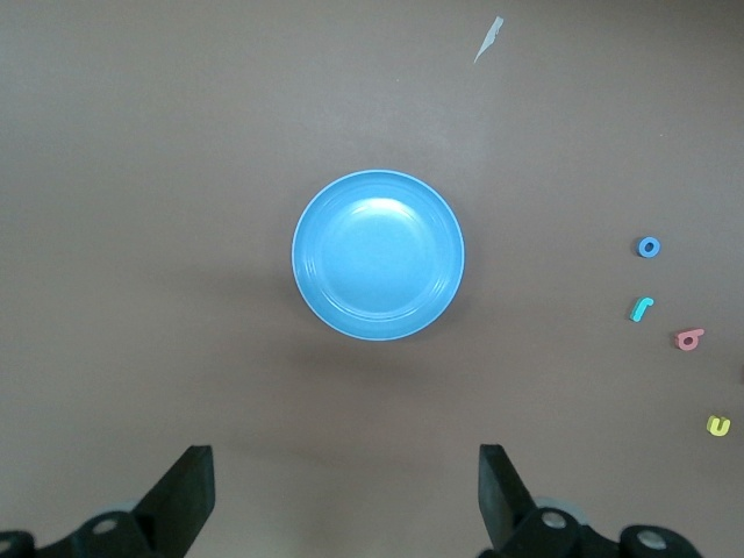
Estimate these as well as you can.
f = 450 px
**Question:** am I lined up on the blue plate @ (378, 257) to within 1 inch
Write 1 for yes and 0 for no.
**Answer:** 0

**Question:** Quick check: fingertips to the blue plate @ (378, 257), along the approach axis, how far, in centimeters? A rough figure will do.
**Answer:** 38

